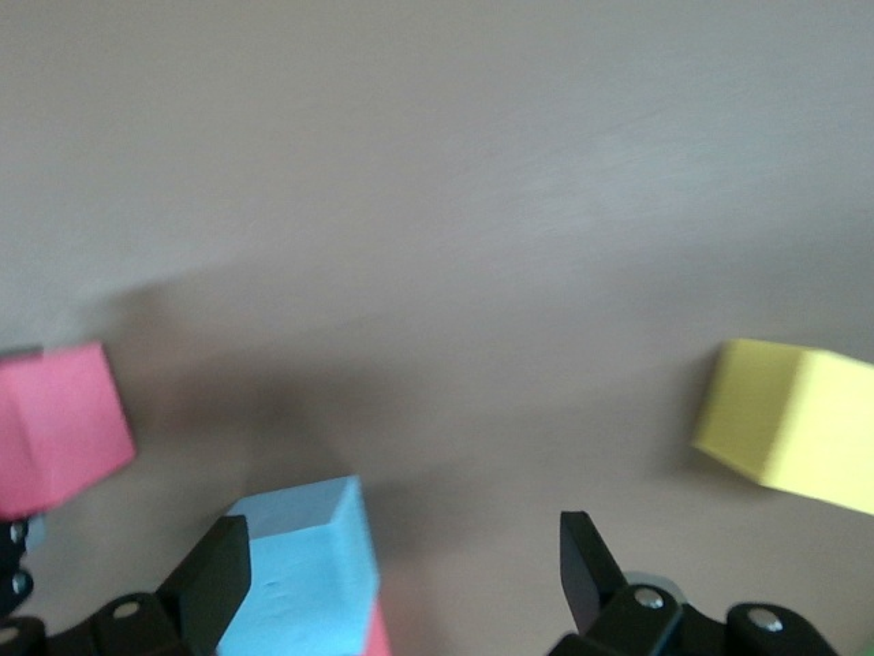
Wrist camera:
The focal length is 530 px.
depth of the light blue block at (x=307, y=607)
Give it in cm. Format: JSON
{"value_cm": 21.5}
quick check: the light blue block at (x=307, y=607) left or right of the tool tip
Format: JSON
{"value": "left"}
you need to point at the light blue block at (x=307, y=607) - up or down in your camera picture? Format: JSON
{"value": "down"}
